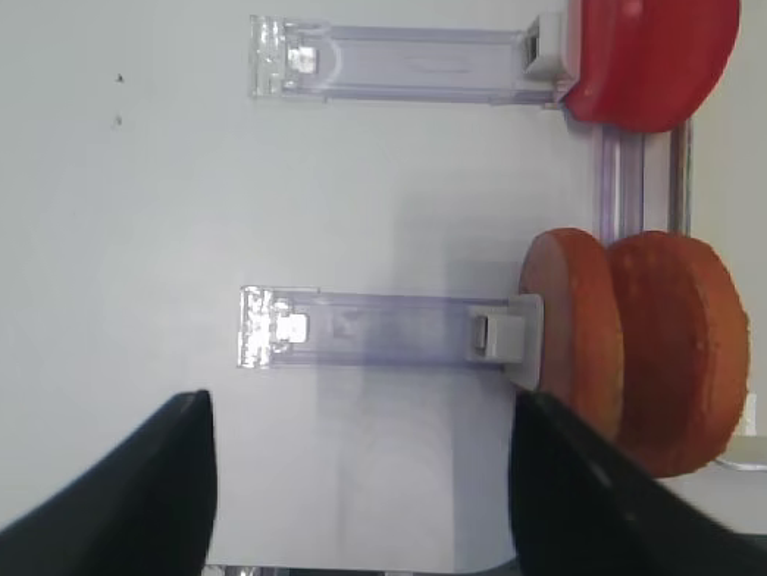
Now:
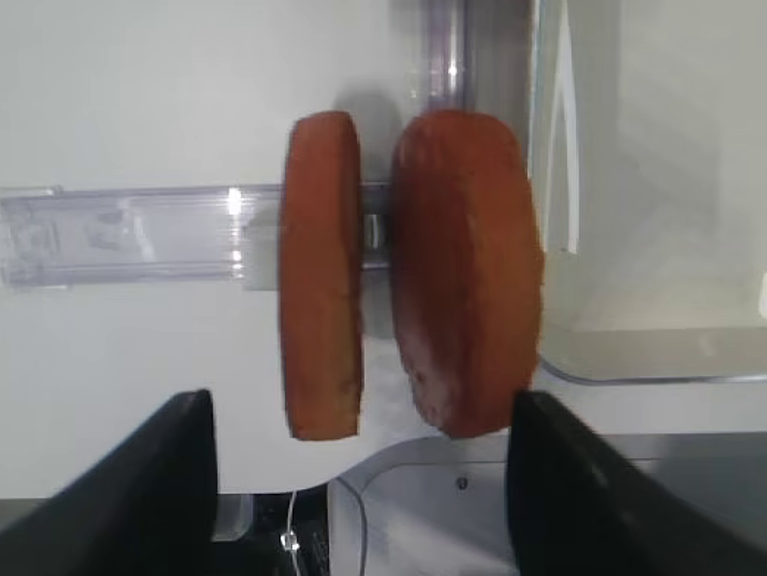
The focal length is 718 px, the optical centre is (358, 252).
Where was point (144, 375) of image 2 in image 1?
[357, 449]
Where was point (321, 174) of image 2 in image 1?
[588, 255]
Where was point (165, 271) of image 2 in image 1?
[387, 360]
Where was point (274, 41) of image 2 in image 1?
[489, 197]
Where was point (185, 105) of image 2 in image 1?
[421, 235]
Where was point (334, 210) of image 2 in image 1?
[602, 276]
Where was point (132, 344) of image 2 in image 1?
[352, 420]
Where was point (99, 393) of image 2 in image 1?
[317, 462]
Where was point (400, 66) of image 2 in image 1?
[577, 220]
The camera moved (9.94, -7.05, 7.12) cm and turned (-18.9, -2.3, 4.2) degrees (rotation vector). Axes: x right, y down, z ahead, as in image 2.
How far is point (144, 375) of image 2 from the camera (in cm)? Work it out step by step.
Same point in image 1: (357, 449)
Lens distortion: small
With the camera's turn undone = (357, 449) rotated by (18.9, 2.3, -4.2) degrees = (391, 206)
Parallax in x = 391 − 144 = 247 px
Pixels from centre = 391 − 358 = 33 px
Depth = (focal length × move right − pixels from centre × move ahead) ÷ parallax = (718 × 9.94 − 33 × 7.12) ÷ 247 = (7136.92 − 234.96) ÷ 247 = 6901.96 ÷ 247 = 27.9 cm
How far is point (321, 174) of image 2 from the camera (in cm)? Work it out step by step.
Same point in image 1: (588, 255)
Lens distortion: small
With the camera's turn undone = (588, 255) rotated by (18.9, 2.3, -4.2) degrees = (626, -12)
Parallax in x = 626 − 321 = 305 px
Pixels from centre = 626 − 358 = 268 px
Depth = (focal length × move right − pixels from centre × move ahead) ÷ parallax = (718 × 9.94 − 268 × 7.12) ÷ 305 = (7136.92 − 1908.16) ÷ 305 = 5228.76 ÷ 305 = 17.1 cm
